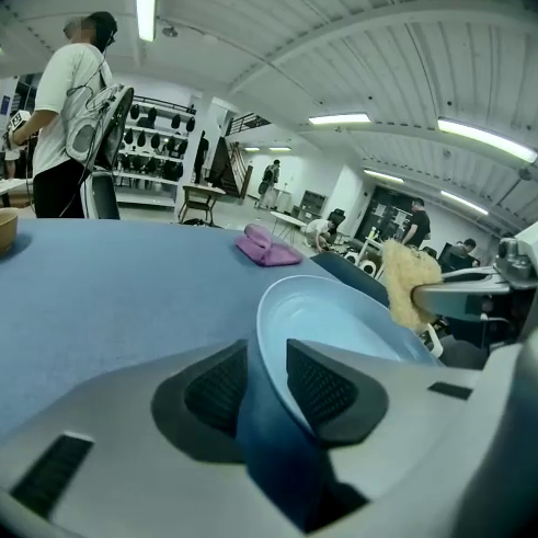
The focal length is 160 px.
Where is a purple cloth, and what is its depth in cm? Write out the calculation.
Location: (256, 244)
Edges: (245, 235), (288, 265)
Apparent span = sqrt((288 - 245)**2 + (265 - 235)**2) = 52 px
Actual span ~ 11.6 cm
Depth = focal length * actual span / apparent span = 160 * 11.6 / 52 = 35.7 cm
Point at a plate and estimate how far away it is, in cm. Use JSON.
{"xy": [302, 307], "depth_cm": 23.1}
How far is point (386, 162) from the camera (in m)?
3.261
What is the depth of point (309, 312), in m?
0.227
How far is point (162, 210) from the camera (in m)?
2.689
